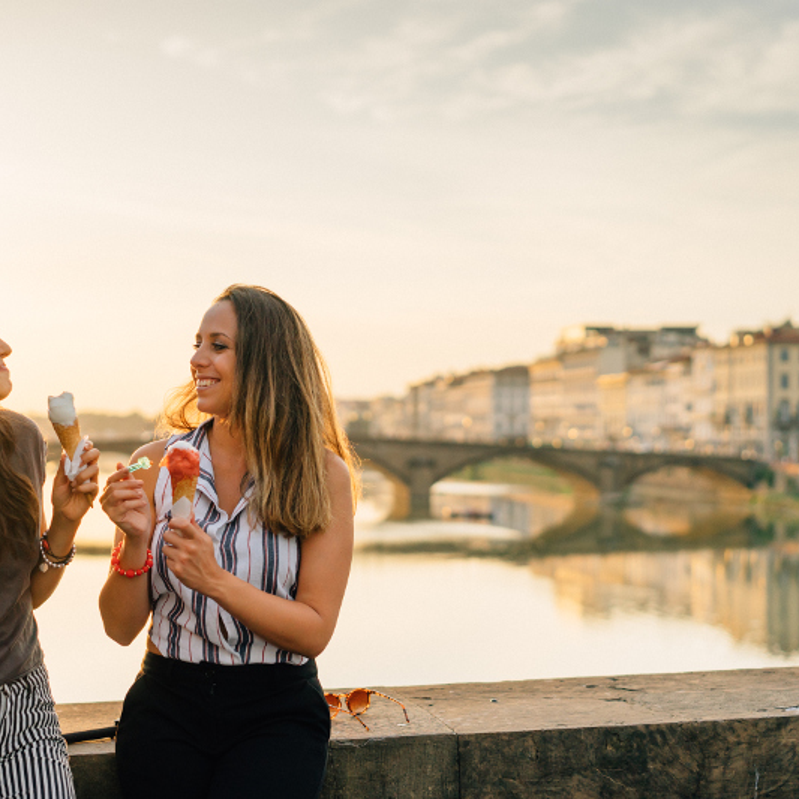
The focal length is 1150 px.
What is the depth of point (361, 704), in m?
2.158
